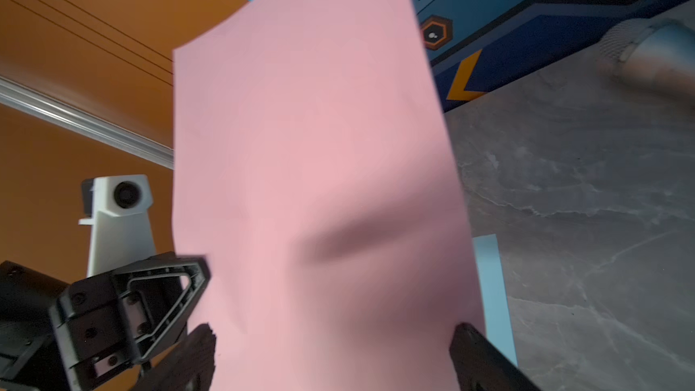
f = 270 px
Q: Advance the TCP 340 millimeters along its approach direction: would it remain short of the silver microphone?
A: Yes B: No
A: B: No
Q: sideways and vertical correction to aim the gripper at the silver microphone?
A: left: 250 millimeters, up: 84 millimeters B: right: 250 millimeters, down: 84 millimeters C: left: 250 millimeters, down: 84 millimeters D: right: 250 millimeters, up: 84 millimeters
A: D: right: 250 millimeters, up: 84 millimeters
